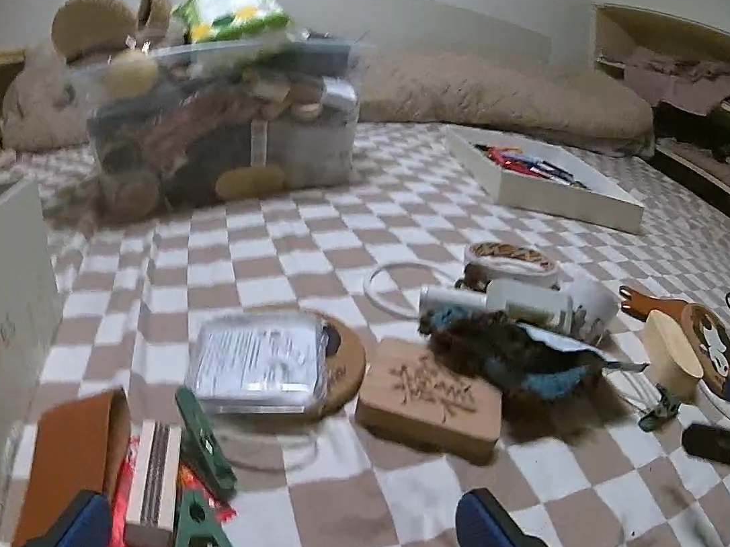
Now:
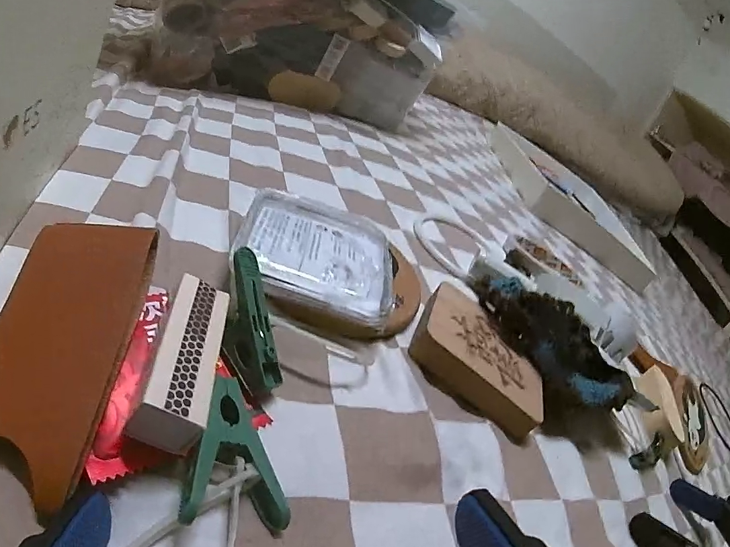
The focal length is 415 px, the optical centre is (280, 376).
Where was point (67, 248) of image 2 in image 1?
[58, 426]
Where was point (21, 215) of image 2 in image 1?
[32, 396]
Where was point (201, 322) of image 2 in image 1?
[160, 455]
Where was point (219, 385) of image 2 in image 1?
[187, 495]
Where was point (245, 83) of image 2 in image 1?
[197, 194]
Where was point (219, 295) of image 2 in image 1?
[172, 429]
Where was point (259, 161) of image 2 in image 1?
[213, 280]
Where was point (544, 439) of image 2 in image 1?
[519, 448]
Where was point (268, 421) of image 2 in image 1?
[232, 512]
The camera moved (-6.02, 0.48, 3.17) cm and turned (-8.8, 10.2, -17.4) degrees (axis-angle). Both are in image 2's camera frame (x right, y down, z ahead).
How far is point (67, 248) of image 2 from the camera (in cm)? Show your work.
Same point in image 1: (58, 426)
Lens distortion: too large to triangulate
Estimated depth ≈ 12.6 cm
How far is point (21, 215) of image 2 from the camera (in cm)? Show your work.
Same point in image 1: (32, 396)
Lens distortion: too large to triangulate
Estimated depth ≈ 15.7 cm
